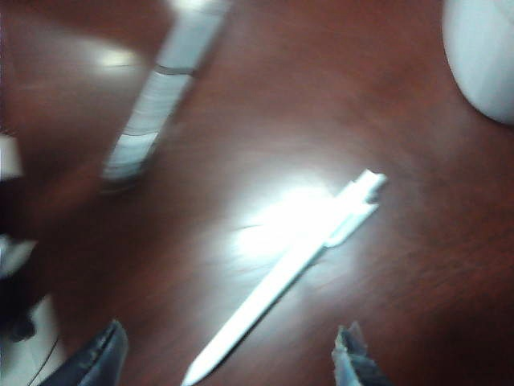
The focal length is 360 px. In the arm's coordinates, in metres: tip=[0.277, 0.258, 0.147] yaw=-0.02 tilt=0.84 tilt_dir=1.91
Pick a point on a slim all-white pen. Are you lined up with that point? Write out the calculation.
Slim all-white pen: at (281, 277)
Going straight down, the gripper lands at: (317, 306)
Offset right in the image ~ -0.019 m
Offset up in the image ~ 0.014 m
Image right, in the arm's axes = (cos(yaw), sin(yaw)) = (cos(-0.02), sin(-0.02)) = (1.000, -0.020)
Image up, in the arm's axes = (-sin(yaw), cos(yaw)) = (0.020, 1.000)
Move = offset right * image right + offset up * image up = -0.019 * (1.000, -0.020) + 0.014 * (0.020, 1.000) = (-0.019, 0.014) m
Goal = tip + move = (0.277, 0.258) + (-0.019, 0.014) = (0.258, 0.272) m
Distance to move = sqrt((-0.019)**2 + 0.014**2) = 0.024 m
Lined up (within 0.02 m)? 0.024 >= 0.02, so no
